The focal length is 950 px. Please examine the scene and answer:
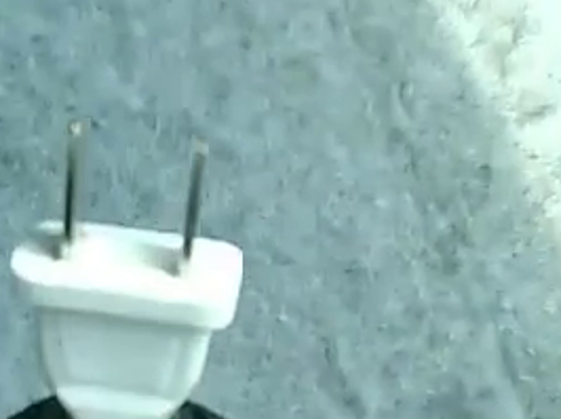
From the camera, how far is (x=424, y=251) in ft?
0.759

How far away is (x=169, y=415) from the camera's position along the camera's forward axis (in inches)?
4.73

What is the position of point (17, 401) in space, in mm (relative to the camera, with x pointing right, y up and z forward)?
(-59, -43, 210)

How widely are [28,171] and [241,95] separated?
0.171ft

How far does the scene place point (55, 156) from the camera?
0.695ft

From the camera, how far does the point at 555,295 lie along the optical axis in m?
0.238

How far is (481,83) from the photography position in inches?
9.23

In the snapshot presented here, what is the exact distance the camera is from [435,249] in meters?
0.232

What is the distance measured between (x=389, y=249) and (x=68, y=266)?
127 mm

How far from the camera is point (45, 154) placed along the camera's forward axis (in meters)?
0.211

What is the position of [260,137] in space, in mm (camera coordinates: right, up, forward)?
(-5, 17, 223)

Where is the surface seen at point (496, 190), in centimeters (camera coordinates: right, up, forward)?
(5.1, 0.4, 23.5)

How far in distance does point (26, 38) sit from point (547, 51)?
0.124m

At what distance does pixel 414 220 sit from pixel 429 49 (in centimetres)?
4.1

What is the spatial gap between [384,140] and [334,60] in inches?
0.88

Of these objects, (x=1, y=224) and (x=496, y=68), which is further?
(x=496, y=68)

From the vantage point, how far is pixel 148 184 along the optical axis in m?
0.217

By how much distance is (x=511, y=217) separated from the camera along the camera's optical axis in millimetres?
236

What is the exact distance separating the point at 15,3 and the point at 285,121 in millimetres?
67
